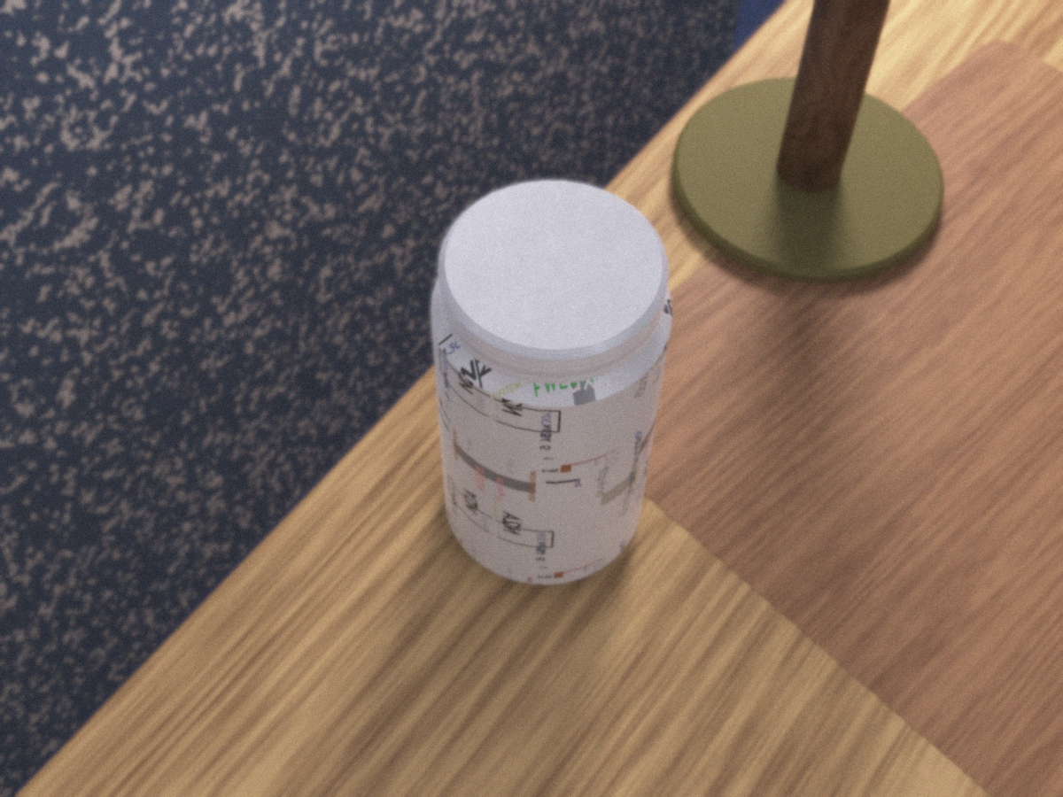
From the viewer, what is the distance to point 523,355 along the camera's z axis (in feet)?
1.180

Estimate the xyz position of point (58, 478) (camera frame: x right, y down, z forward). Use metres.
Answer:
(-0.303, 0.051, 0.886)

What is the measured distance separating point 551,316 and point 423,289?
2.711ft

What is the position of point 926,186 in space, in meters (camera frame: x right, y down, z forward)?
(0.160, -0.086, 0.562)

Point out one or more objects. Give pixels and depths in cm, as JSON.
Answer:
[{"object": "jar", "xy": [548, 375], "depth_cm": 36.5}]

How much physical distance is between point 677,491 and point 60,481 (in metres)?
0.534

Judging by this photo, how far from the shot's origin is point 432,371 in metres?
0.517

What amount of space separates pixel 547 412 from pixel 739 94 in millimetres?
267

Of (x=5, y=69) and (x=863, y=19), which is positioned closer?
(x=863, y=19)

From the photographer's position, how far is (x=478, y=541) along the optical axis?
0.453m

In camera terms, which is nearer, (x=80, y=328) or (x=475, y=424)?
(x=475, y=424)

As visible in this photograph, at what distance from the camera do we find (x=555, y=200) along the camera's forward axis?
387 mm

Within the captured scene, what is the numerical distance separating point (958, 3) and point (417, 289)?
61.7 centimetres

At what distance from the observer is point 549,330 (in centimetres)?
36.2

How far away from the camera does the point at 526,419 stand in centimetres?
37.9

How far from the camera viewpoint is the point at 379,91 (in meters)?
0.962

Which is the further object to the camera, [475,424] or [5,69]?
[5,69]

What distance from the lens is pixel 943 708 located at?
44.6 cm
